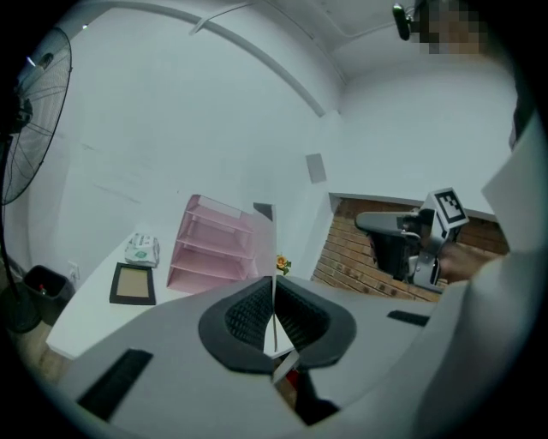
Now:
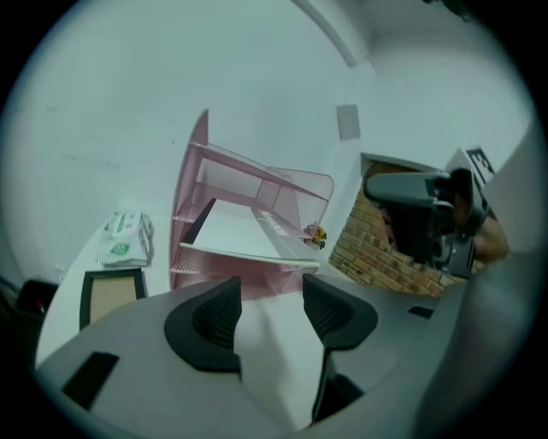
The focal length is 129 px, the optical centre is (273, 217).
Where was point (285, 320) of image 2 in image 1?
hidden
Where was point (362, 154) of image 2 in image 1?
[330, 194]
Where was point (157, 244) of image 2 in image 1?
[161, 257]
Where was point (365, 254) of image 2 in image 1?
[338, 282]
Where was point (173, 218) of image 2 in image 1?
[176, 240]
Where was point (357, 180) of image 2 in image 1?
[328, 216]
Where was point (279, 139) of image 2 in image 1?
[255, 189]
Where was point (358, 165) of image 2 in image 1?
[327, 203]
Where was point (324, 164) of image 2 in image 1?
[296, 204]
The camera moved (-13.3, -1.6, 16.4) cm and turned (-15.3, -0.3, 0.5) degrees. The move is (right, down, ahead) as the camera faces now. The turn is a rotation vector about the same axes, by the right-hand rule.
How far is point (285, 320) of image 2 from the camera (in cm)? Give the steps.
Same point in image 1: hidden, so can't triangulate
Estimated depth: about 21.1 cm
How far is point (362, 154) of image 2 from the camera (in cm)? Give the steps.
Same point in image 1: (330, 194)
Lens distortion: too large to triangulate
Estimated depth: about 69.0 cm
